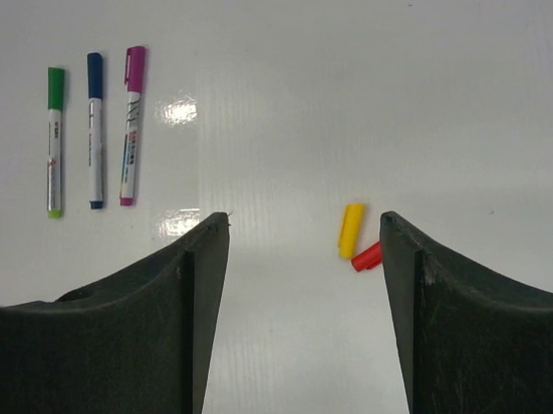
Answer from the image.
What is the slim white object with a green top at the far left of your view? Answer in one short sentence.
It is a marker pen with a green cap.
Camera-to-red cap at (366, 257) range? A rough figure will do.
Roughly 28 centimetres
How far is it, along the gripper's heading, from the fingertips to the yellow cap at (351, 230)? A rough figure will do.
Roughly 7 centimetres
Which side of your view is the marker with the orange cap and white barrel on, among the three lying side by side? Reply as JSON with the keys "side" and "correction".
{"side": "left", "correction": "None of the three markers has an orange cap; their caps are green, blue and purple."}
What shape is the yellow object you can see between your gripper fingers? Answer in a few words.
A short, narrow cylinder.
